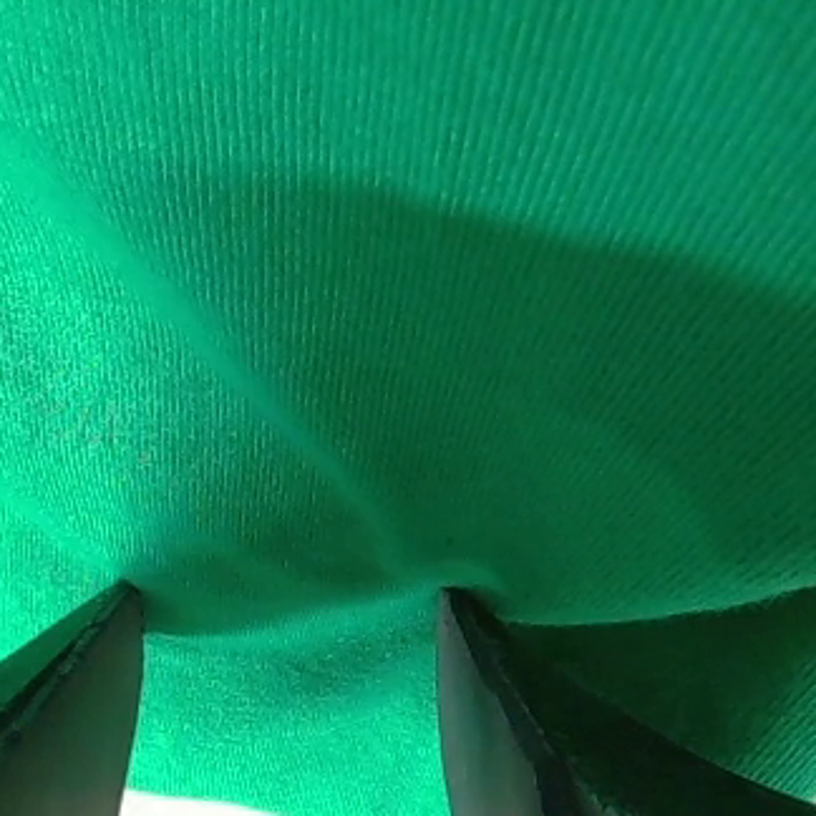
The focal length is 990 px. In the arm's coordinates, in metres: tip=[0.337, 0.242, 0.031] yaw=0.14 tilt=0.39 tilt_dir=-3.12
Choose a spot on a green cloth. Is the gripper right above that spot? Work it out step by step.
Green cloth: pixel (295, 260)
Going straight down, the gripper lands at: (284, 606)
Offset right in the picture ≈ 0.005 m
Offset up in the picture ≈ 0.066 m
Picture right, in the arm's axes = (cos(yaw), sin(yaw)) = (cos(0.14), sin(0.14)) = (0.990, 0.140)
Picture up, in the arm's axes = (-sin(yaw), cos(yaw)) = (-0.140, 0.990)
Move = offset right × picture right + offset up × picture up = 0.005 × (0.990, 0.140) + 0.066 × (-0.140, 0.990) = (-0.004, 0.066) m
Target = tip + move = (0.337, 0.242) + (-0.004, 0.066) = (0.333, 0.308) m
Length of the move = √((-0.004)² + 0.066²) = 0.066 m
Lined up (within 0.02 m)? 0.066 ≥ 0.02, so no
